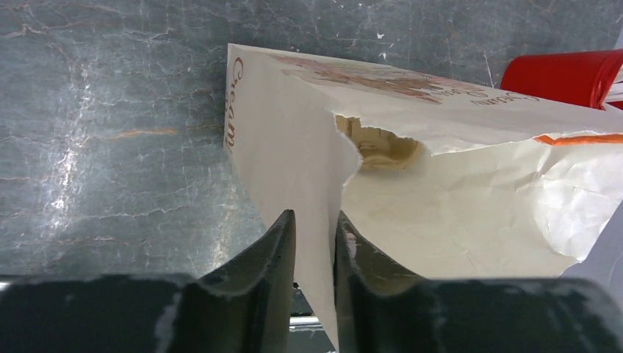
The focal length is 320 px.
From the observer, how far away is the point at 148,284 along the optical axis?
3.4 centimetres

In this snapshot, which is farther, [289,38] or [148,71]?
[289,38]

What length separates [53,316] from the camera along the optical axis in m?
0.031

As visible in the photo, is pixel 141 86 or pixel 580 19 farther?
pixel 580 19

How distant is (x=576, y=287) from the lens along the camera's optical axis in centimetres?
3.3

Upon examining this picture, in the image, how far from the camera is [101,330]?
3.0 cm

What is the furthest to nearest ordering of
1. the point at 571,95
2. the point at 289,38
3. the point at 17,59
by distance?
the point at 571,95 > the point at 289,38 > the point at 17,59

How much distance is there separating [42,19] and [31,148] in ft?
0.355

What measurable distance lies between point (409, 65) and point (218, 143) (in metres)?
0.281

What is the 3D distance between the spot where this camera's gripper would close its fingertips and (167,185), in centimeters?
24.3

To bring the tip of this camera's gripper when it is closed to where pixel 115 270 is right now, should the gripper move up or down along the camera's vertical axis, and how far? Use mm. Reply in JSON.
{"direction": "down", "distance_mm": 79}

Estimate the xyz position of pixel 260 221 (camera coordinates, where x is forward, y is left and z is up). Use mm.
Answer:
(397, 70, -55)

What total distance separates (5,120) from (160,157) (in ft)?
0.394

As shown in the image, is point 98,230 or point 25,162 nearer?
point 25,162

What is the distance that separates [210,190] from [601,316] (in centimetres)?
35.9

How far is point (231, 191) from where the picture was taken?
370 mm

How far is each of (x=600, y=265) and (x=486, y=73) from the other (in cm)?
50.2

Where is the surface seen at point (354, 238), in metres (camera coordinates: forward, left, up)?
(0.107, -0.013, -0.021)

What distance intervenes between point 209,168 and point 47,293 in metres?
0.332

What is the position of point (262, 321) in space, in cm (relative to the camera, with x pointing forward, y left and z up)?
(7.1, 1.2, -3.2)

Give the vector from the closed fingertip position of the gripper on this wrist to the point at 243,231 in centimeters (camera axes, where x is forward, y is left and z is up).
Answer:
(24.0, 8.8, -4.7)

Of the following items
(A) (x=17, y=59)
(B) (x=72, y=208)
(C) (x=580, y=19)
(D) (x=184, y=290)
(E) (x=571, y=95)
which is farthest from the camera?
(C) (x=580, y=19)

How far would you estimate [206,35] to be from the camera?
12.47 inches

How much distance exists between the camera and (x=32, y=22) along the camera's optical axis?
0.841 feet

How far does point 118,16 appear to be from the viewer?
0.281 m

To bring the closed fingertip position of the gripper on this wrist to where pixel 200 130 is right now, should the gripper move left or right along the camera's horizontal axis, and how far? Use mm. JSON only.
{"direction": "left", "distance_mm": 121}

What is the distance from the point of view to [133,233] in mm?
331
